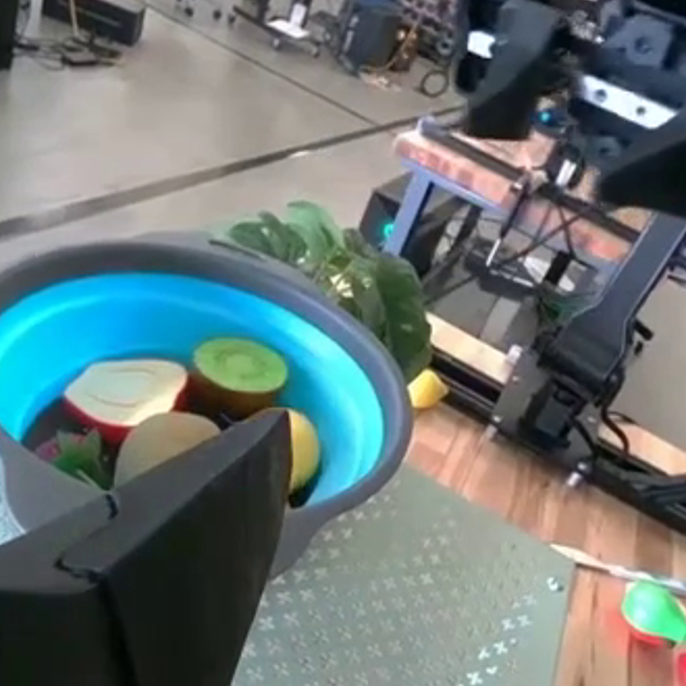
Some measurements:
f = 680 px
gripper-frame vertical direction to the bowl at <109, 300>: down
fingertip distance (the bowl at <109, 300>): 303 millimeters
